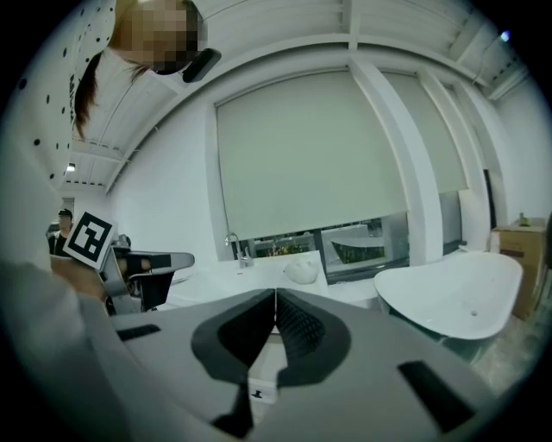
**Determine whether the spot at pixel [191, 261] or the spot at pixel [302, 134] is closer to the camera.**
The spot at pixel [191, 261]

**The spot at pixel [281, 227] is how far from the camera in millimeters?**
Approximately 1039 mm

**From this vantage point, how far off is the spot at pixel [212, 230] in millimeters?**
Approximately 982 mm

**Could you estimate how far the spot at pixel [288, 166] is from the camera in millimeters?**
Approximately 1009 mm

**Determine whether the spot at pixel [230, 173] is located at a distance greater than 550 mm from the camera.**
Yes

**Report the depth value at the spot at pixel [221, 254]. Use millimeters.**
Approximately 1025 mm

